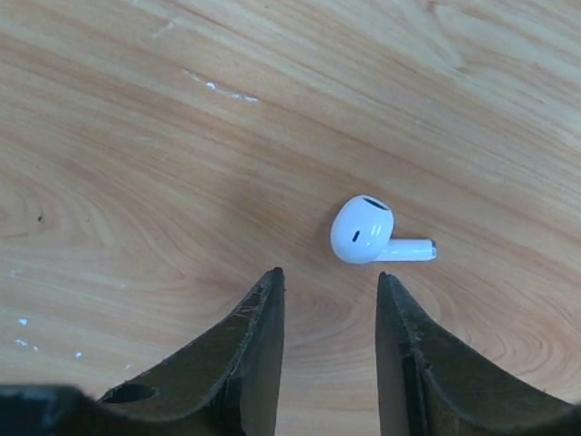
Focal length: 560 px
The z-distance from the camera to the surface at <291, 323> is 17.1 centimetres.
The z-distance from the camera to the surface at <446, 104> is 14.2 centimetres.
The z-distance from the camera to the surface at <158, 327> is 16.9 centimetres.
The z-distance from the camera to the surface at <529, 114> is 14.4 centimetres.
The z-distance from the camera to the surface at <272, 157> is 14.7 centimetres.
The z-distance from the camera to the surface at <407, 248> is 15.7 centimetres.
